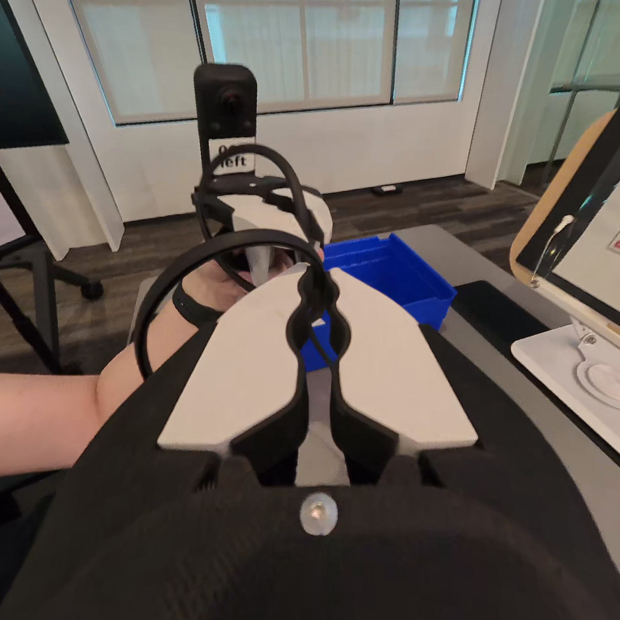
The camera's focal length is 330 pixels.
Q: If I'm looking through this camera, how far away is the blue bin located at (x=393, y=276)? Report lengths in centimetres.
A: 64.5
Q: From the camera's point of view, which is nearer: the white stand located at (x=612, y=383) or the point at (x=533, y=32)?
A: white stand located at (x=612, y=383)
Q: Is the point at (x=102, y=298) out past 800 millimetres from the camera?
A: Yes
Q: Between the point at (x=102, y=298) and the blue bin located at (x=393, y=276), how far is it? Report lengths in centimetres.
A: 190.5
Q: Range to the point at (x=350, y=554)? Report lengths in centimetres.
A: 4.8
